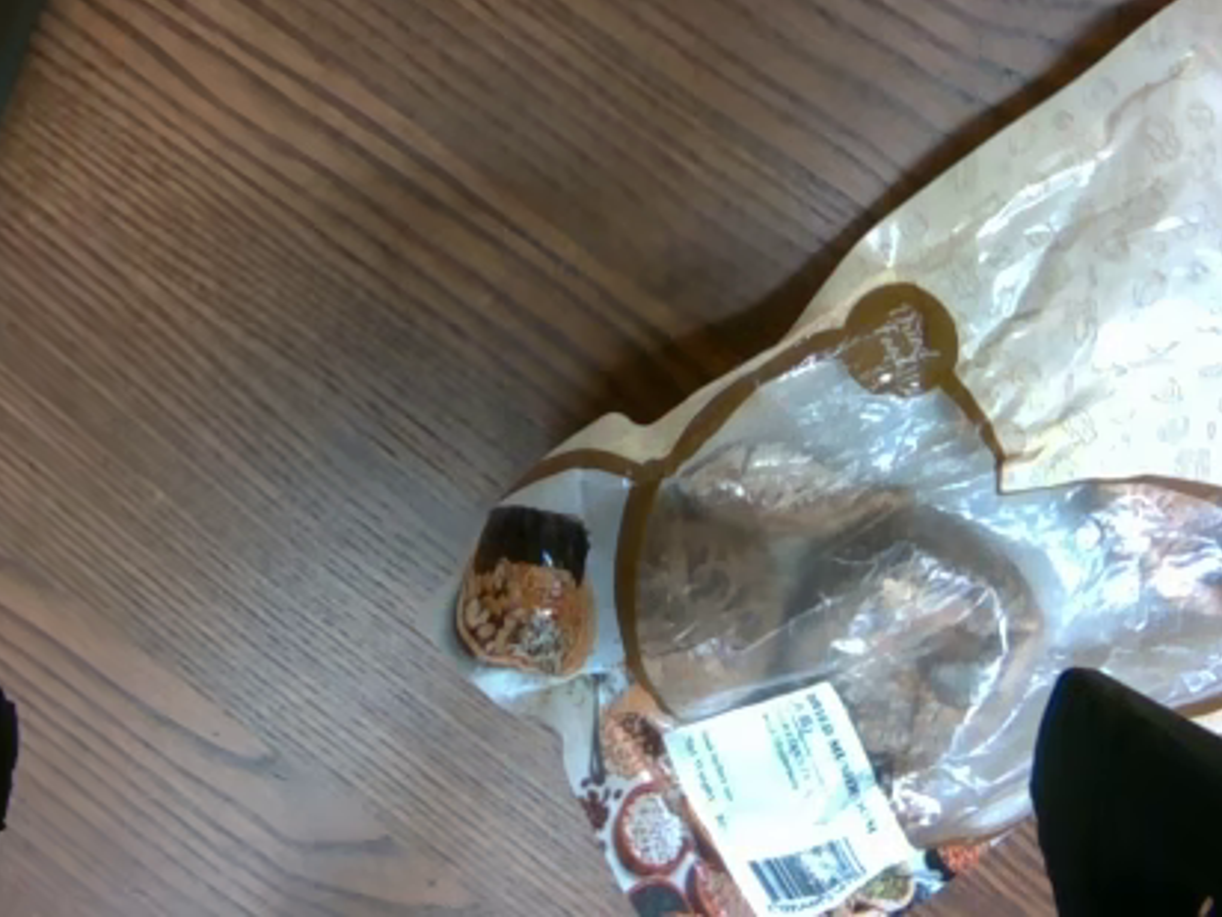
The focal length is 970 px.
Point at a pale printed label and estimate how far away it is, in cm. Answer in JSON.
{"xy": [790, 808], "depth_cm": 20.8}
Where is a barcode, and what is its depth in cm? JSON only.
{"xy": [805, 868], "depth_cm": 20.9}
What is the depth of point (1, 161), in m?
0.244
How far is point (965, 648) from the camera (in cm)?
19.7
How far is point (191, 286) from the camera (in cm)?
24.0
